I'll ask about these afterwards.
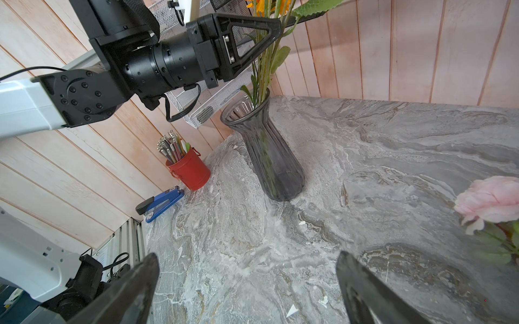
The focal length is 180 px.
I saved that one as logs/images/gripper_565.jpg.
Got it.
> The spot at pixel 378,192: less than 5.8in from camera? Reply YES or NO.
NO.
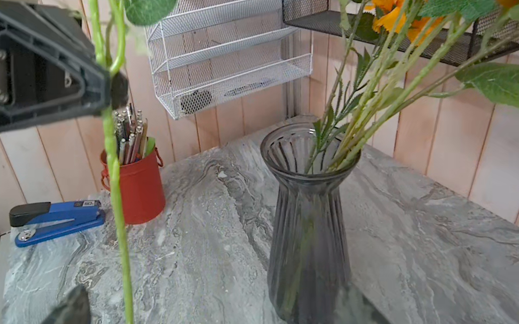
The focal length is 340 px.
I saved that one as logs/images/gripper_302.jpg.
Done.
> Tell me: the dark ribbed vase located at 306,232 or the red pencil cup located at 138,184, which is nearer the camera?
The dark ribbed vase.
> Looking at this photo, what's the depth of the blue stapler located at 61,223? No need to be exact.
22in.
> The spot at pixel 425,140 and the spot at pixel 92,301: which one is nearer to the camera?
The spot at pixel 92,301.
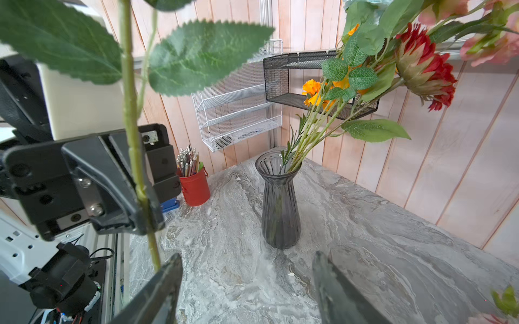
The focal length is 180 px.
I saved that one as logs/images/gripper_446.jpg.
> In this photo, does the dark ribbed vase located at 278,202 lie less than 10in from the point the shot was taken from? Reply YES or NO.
NO.
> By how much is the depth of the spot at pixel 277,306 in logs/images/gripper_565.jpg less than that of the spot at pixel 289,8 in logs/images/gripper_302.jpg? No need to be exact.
13in.
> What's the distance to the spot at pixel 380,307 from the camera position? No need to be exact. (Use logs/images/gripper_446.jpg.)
13in.
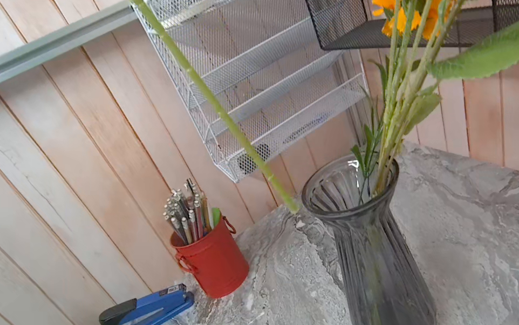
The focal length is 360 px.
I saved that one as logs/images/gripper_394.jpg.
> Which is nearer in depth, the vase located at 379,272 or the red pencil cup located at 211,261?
The vase.
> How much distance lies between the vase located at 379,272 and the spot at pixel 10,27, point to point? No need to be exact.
25in.
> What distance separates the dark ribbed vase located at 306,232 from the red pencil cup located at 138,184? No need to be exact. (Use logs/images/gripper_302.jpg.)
12in.
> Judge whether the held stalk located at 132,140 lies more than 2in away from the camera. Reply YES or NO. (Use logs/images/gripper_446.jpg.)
YES.
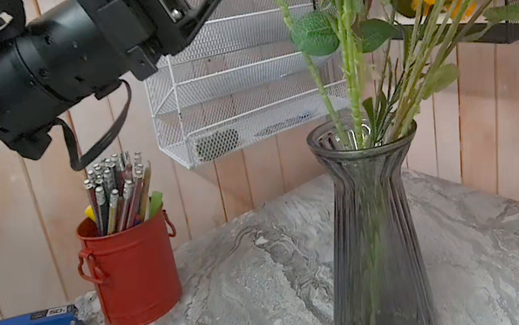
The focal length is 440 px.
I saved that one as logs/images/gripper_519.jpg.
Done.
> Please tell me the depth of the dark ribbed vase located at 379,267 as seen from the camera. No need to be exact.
15in.
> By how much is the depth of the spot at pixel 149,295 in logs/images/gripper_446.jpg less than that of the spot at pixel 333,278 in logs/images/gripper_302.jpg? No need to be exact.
13in.
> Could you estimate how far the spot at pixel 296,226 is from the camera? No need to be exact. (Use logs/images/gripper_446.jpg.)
17in.
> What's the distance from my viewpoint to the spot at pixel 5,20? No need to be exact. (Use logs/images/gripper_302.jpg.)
6in.
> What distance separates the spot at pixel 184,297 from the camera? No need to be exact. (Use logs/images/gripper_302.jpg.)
19in.
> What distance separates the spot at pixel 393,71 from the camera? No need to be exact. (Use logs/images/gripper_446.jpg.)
10in.
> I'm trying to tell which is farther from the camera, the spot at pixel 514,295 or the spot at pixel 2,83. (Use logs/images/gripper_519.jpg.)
The spot at pixel 514,295.
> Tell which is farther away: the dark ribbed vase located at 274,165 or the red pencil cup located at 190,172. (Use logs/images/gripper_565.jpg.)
The red pencil cup.
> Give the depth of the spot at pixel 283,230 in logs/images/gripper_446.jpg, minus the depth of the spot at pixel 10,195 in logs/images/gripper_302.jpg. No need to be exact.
-8in.
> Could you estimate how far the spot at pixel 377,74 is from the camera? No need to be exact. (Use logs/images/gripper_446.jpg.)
10in.
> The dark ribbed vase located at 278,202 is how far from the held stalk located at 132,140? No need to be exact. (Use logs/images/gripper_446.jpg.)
14in.
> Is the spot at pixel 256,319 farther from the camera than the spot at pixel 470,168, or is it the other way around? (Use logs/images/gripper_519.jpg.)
The spot at pixel 470,168.
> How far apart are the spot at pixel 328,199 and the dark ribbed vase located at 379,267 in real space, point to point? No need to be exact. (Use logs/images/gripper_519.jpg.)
15in.
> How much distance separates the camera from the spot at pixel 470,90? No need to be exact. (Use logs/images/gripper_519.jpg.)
26in.
